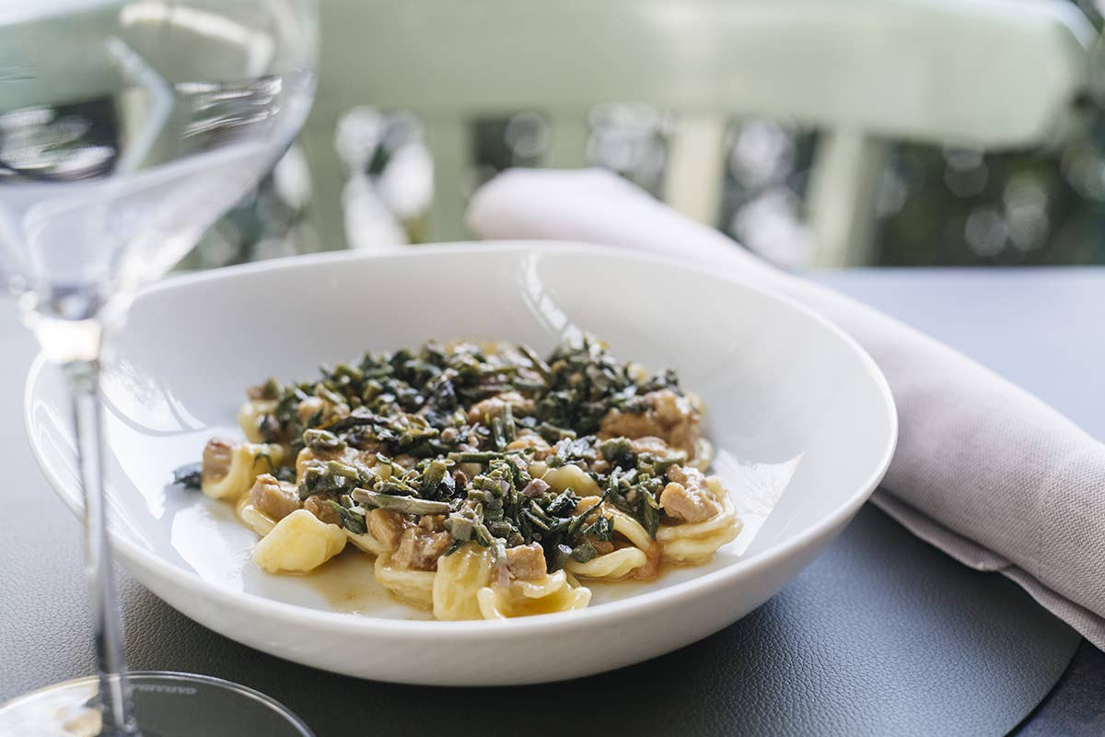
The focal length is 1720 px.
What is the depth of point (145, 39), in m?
0.344
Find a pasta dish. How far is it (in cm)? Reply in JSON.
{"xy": [476, 474], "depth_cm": 44.7}
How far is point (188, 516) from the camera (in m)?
0.441
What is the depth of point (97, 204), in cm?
32.2
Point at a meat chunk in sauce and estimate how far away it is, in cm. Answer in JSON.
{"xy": [657, 421], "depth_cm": 47.8}
